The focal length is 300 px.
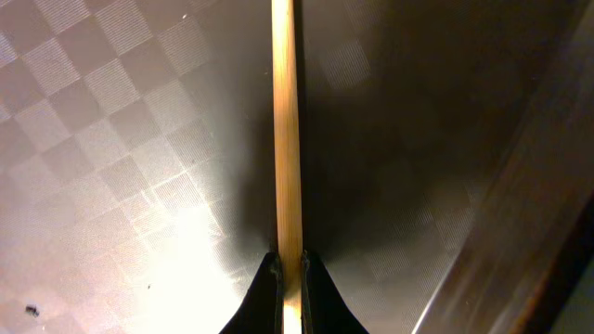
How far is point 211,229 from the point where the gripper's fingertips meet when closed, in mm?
30

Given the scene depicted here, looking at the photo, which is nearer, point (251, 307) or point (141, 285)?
point (251, 307)

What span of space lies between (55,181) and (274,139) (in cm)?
6.9

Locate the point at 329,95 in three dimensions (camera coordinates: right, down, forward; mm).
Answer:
(10, -20, 86)

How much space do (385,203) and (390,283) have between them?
0.095ft

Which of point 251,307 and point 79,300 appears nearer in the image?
point 251,307

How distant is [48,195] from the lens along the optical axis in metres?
0.093

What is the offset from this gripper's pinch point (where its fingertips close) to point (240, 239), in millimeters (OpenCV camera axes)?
(-17, -11, 2)

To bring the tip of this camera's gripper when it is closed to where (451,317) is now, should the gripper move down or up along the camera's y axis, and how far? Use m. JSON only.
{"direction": "down", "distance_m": 0.018}

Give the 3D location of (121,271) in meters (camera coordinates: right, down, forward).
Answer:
(-0.057, 0.035, 0.099)

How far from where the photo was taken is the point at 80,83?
8.5 centimetres

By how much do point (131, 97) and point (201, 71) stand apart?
0.022 m

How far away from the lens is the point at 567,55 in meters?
0.083

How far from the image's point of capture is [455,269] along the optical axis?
0.100m

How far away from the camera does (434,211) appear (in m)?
0.095

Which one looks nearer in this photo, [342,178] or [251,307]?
[251,307]

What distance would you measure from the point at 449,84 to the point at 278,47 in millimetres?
49

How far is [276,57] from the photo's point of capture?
3.24 inches

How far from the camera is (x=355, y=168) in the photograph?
0.300 ft

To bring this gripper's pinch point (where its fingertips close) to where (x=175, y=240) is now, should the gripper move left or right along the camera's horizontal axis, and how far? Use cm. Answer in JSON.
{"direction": "left", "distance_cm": 3.8}

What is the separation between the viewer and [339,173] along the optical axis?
0.092 m

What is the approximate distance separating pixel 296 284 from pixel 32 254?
87 millimetres

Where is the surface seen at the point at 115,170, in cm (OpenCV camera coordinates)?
(-5.4, 0.1, 9.1)

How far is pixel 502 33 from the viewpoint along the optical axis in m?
0.082

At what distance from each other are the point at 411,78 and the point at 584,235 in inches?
2.89
